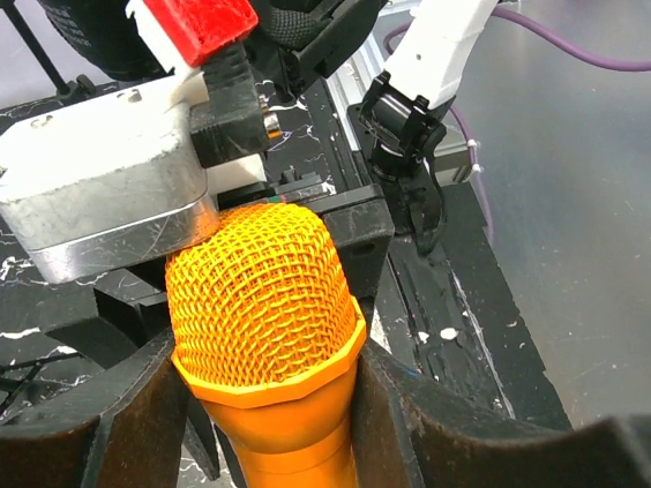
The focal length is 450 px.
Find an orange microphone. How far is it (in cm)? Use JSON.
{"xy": [270, 328], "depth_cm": 10.0}
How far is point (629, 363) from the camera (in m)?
0.486
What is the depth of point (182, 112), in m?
0.093
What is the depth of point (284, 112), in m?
0.623
